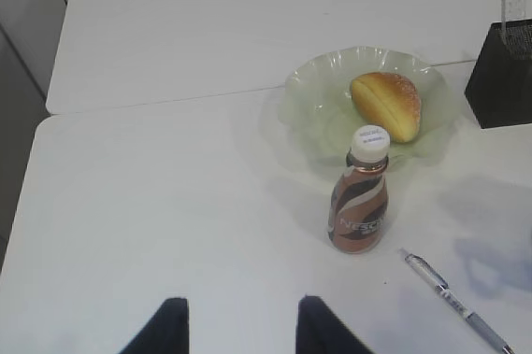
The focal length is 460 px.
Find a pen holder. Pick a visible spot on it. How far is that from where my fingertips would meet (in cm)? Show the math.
Where the fingertips would meet: at (242, 330), depth ≈ 12.0 cm
Pen holder: at (504, 75), depth ≈ 53.7 cm
Ahead = object depth − fingertip depth = 53.7 − 12.0 = 41.7 cm
Right of the fingertips ≈ 31.1 cm
Down from the fingertips ≈ -18.7 cm
Total distance = √(ahead² + right² + down²) = √(41.7² + 31.1² + (-18.7)²) = 55.3 cm
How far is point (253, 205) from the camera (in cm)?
57.0
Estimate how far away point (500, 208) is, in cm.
52.9
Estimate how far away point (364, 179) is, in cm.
42.1
